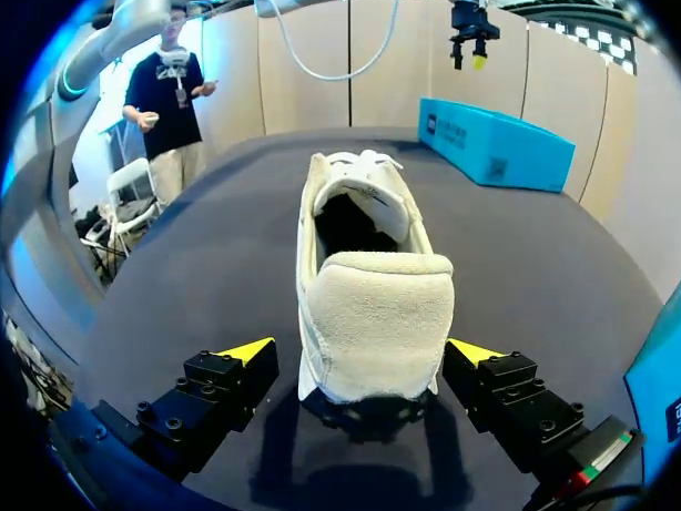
Question: What's the depth of point (329, 91) in this frame?
[1] 107.9 inches
[2] 220.5 inches
[3] 25.9 inches
[4] 52.8 inches
Answer: [4]

Question: Tell me the distance from the viewpoint to point (393, 60).
[1] 46.7 inches
[2] 20.0 inches
[3] 30.5 inches
Answer: [1]

Question: Tell me if point (354, 132) is farther away than point (234, 259).
[1] No
[2] Yes
Answer: [2]

